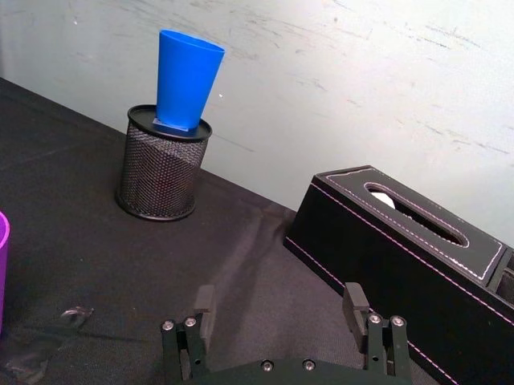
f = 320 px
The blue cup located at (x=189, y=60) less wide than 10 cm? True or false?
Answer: true
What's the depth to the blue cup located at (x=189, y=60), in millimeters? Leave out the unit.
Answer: 281
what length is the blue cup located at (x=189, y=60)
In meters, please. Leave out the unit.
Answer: 0.10
